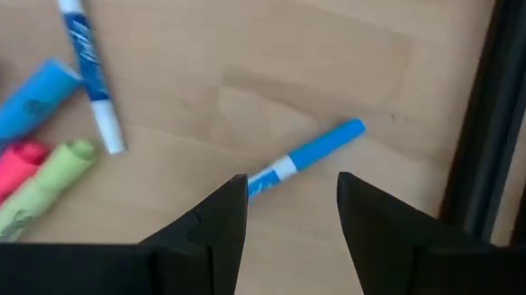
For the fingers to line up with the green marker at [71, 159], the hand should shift 10.9 centimetres to the left.
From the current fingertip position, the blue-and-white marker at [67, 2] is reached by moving 11.3 centimetres to the left, 6.8 centimetres up and 6.9 centimetres forward.
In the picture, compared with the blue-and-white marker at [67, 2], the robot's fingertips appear lower.
